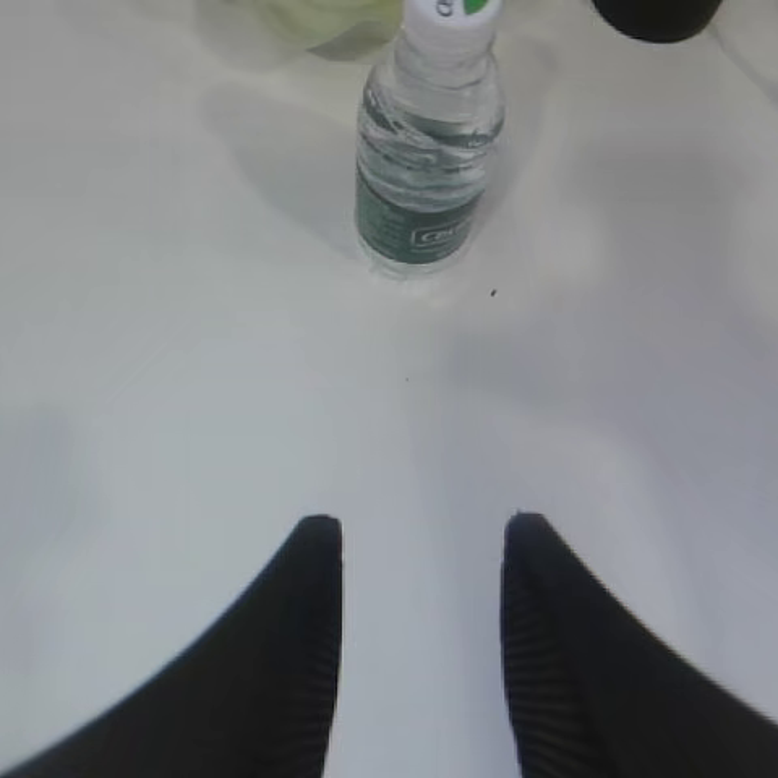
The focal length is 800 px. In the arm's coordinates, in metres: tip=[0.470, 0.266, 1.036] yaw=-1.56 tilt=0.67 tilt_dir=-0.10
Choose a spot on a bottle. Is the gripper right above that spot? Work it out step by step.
Bottle: at (431, 112)
Where the gripper would land: (364, 596)
Gap right in the image: about 0.018 m
Gap up in the image: about 0.170 m
Image right, in the arm's axes = (cos(yaw), sin(yaw)) = (cos(-1.56), sin(-1.56)) = (0.011, -1.000)
Image up, in the arm's axes = (-sin(yaw), cos(yaw)) = (1.000, 0.011)
Move = gap right * image right + gap up * image up = 0.018 * (0.011, -1.000) + 0.170 * (1.000, 0.011) = (0.170, -0.016) m
New position = tip + move = (0.470, 0.266) + (0.170, -0.016) = (0.640, 0.250) m
Distance to move = sqrt(0.170^2 + (-0.016)^2) = 0.171 m
Lined up (within 0.02 m)? 0.171 >= 0.02, so no
